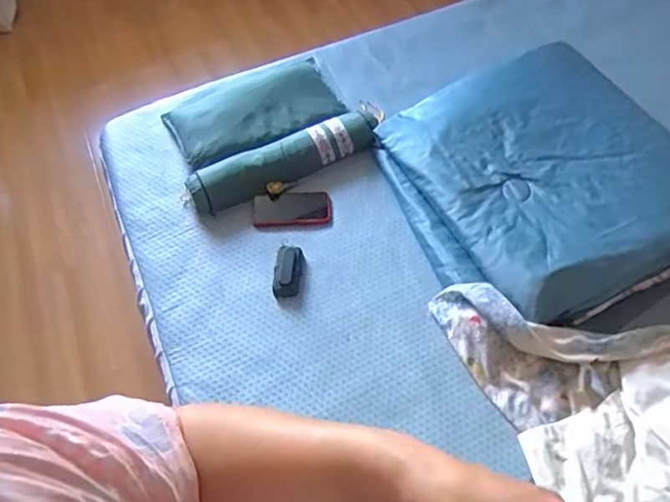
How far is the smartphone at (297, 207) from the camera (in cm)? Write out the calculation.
Edge pixels: (252, 210), (331, 207)
True size parallel to the image plane ≈ 17.0 cm
Size in the image = √((331 - 252)² + (210 - 207)²) = 79 px
Focal length ≈ 560 px
Depth = focal length · true size / size in the image = 560 · 17.0 / 79 = 120.5 cm
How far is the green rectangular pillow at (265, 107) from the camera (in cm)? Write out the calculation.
Edge pixels: (175, 142), (326, 81)
True size parallel to the image plane ≈ 38.1 cm
Size in the image = √((326 - 175)² + (142 - 81)²) = 163 px
Depth = focal length · true size / size in the image = 560 · 38.1 / 163 = 130.9 cm
